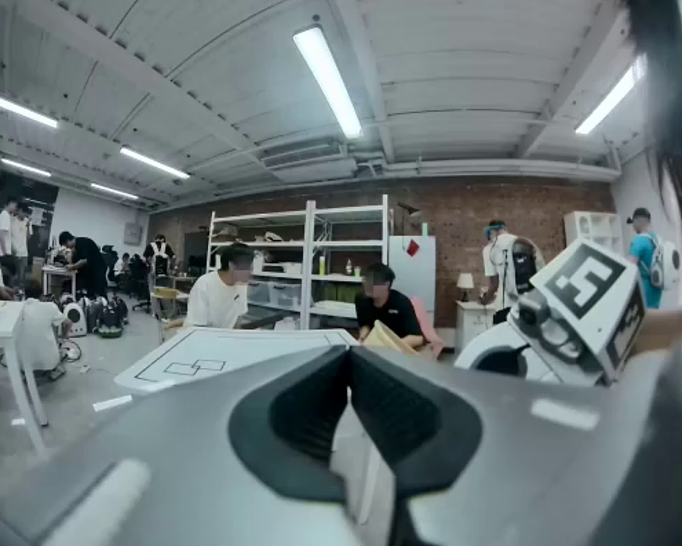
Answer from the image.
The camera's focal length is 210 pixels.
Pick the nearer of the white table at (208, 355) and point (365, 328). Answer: the white table at (208, 355)
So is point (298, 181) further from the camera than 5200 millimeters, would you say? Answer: no
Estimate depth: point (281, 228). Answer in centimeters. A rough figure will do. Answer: around 360 centimeters
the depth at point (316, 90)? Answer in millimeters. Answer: around 1714 millimeters
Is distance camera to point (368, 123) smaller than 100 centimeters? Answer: no
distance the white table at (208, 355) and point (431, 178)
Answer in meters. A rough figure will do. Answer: around 3.42 meters
